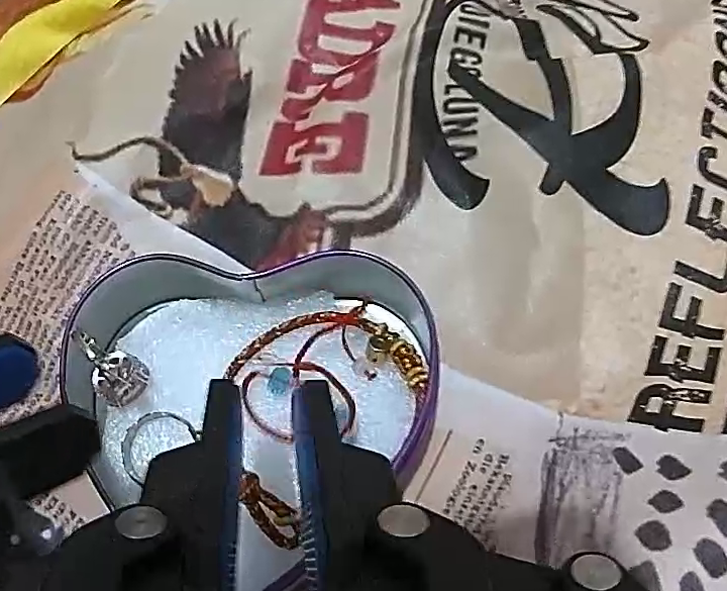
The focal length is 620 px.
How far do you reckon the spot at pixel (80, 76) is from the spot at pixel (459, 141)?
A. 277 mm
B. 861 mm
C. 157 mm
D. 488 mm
C.
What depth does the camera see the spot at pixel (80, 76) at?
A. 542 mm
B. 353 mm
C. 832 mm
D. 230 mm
D.
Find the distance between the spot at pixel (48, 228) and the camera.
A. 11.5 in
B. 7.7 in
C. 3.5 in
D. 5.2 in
B.
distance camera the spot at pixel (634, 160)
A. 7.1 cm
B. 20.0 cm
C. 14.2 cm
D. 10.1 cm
B.
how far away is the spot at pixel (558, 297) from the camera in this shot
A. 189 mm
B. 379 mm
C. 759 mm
A.
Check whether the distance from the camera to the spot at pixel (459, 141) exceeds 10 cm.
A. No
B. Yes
B.
